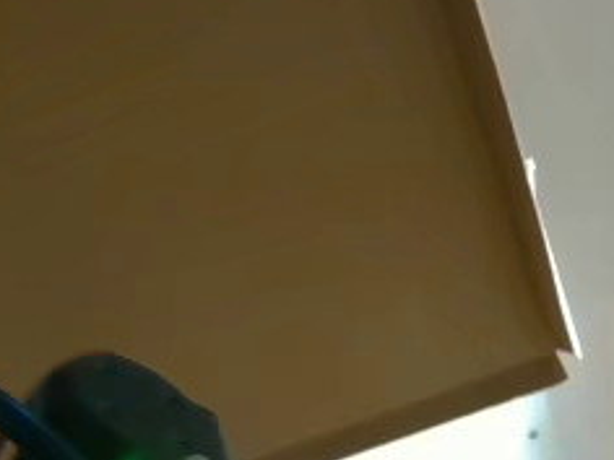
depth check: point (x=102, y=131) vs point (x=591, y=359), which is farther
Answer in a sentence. I'd go with point (x=591, y=359).
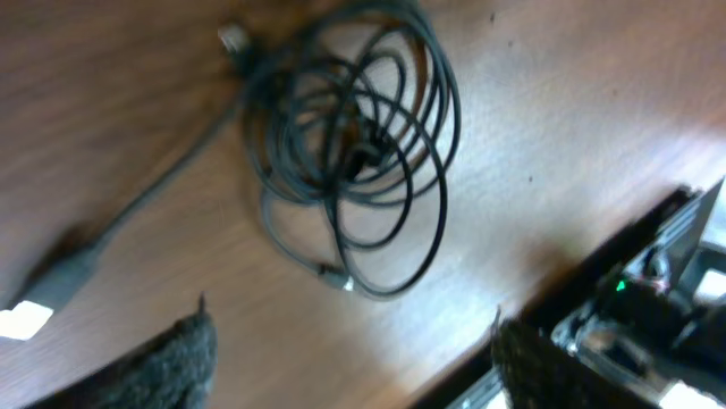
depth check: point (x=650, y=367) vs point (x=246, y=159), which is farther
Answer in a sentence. I'd go with point (x=650, y=367).
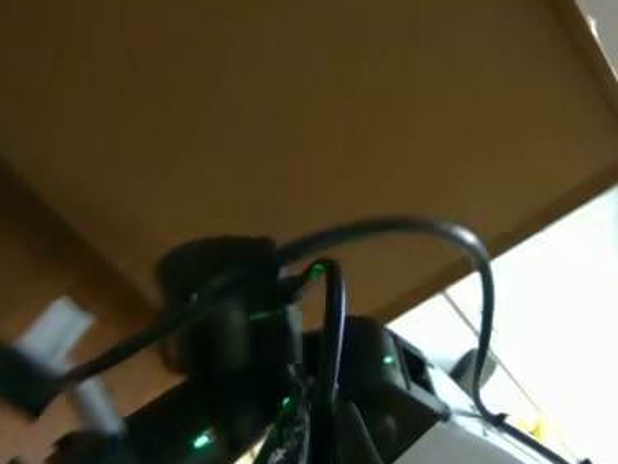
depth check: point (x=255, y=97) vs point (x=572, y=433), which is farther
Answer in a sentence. I'd go with point (x=572, y=433).
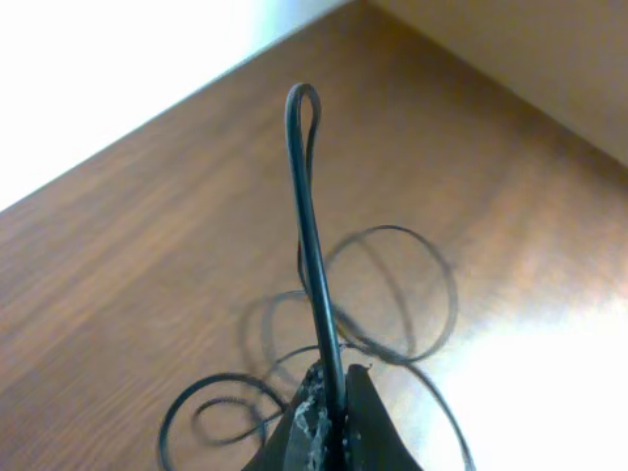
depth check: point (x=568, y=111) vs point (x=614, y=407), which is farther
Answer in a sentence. I'd go with point (x=568, y=111).
